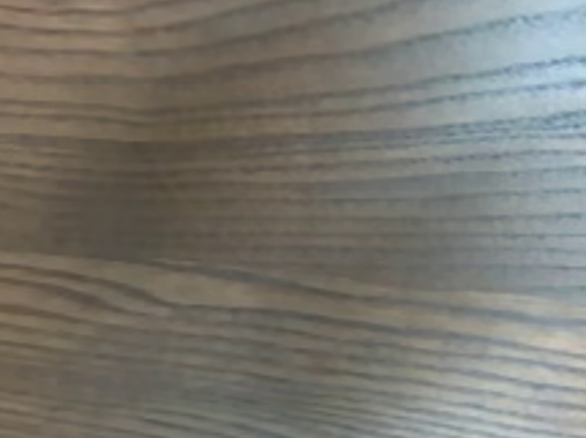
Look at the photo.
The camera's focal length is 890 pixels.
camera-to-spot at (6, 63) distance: 29.4 cm
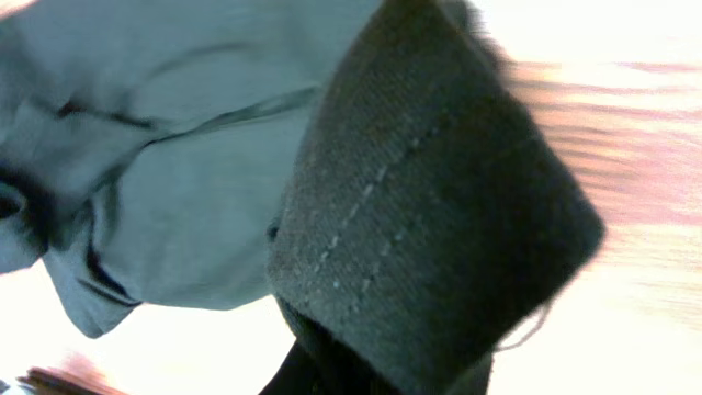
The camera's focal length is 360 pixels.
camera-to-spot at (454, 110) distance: 7.3 cm
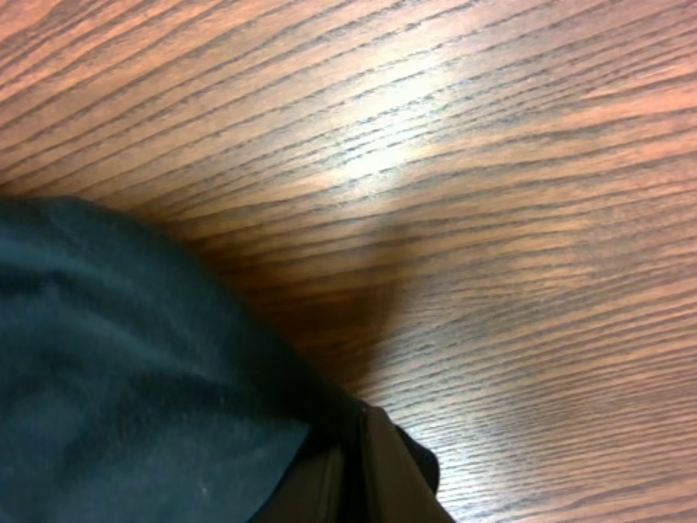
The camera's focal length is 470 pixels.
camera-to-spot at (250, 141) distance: 20.0 cm
